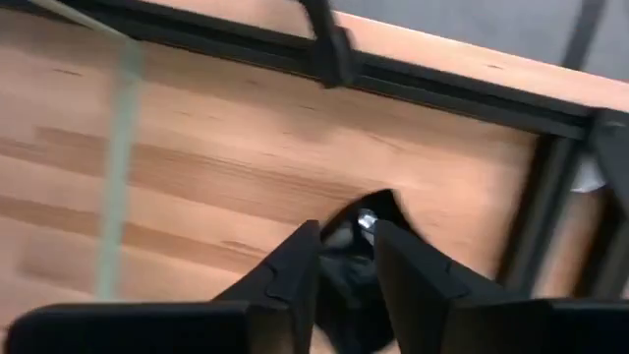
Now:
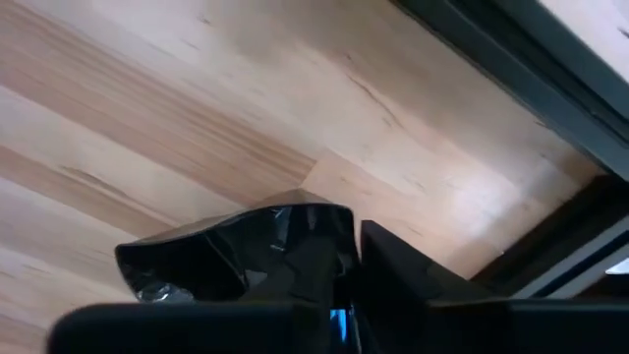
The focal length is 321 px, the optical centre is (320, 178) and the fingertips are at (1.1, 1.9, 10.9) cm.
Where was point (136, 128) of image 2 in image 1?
[261, 202]
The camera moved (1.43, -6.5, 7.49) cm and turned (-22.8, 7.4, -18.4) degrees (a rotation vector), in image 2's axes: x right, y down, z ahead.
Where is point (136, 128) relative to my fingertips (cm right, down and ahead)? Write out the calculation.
In image 1: (261, 202)
Lens distortion: small
Corrected for the turn = (261, 202) rotated by (22.8, -7.4, 18.4) degrees = (228, 41)
Parallax in x = 228 - 136 = 92 px
Pixels from centre = 228 - 320 = -92 px
Depth = (focal length * move right - pixels from centre * move ahead) / parallax = (321 * 1.43 - (-92) * 7.49) / 92 = (459.03 - (-689.08)) / 92 = 1148.11 / 92 = 12.5 cm
Right of the camera = (x - centre x) * depth / focal length = (136 - 320) * 12.5 / 321 = -7.2 cm
Down from the camera = (y - centre y) * depth / focal length = (128 - 178) * 12.5 / 321 = -1.9 cm
Offset = (right, down, depth) - fingertips = (-7.2, -1.9, 12.5) - (1.1, 1.9, 10.9) = (-8.3, -3.8, 1.6) cm
Between the fingers? no
